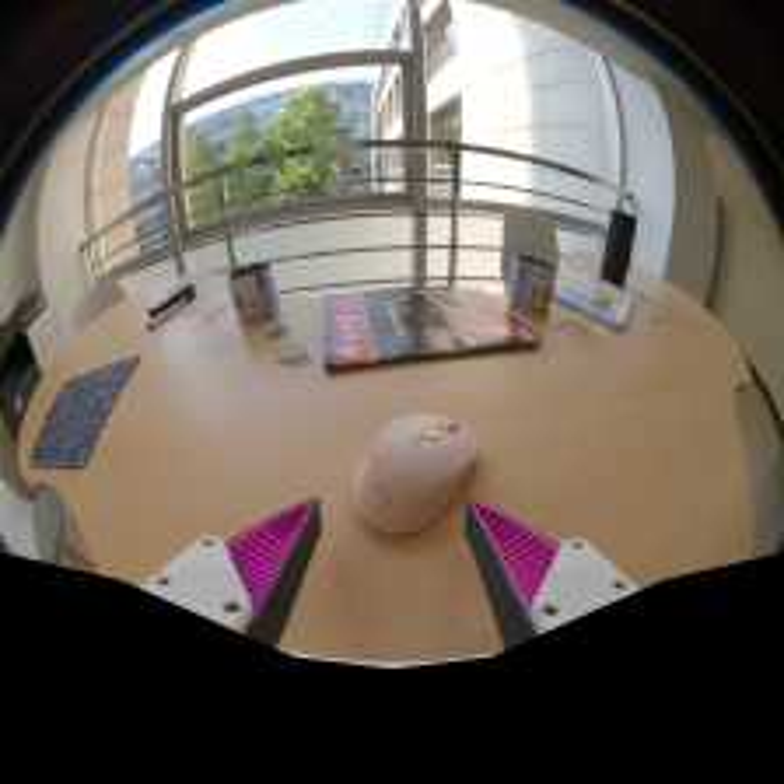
Planning a pinch grasp: is the white mouse narrower than the 2.8 cm finger gap?
=> no
Need depth of the white mouse from the camera.
=> That's 20.4 cm.
